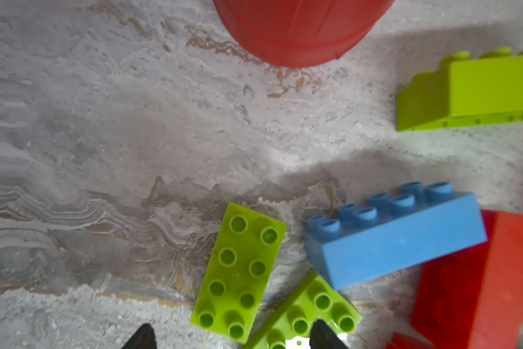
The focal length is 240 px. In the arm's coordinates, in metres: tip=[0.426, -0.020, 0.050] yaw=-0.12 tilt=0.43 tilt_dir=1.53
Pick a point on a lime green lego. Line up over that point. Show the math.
Lime green lego: pixel (278, 347)
Spot straight below the gripper: (231, 305)
Gap right in the image ≈ 0.025 m
Gap up in the image ≈ -0.022 m
Image right, in the arm's axes = (cos(yaw), sin(yaw)) = (cos(-0.12), sin(-0.12)) = (0.993, -0.120)
Image up, in the arm's axes = (-sin(yaw), cos(yaw)) = (0.120, 0.993)
Move = gap right · image right + gap up · image up = 0.025 · (0.993, -0.120) + (-0.022) · (0.120, 0.993) = (0.022, -0.025) m
New position = tip + move = (0.426, -0.020) + (0.022, -0.025) = (0.448, -0.045) m
Distance to move = √(0.022² + (-0.025)²) = 0.033 m
Lined up already (within 0.02 m)? 0.033 ≥ 0.02, so no
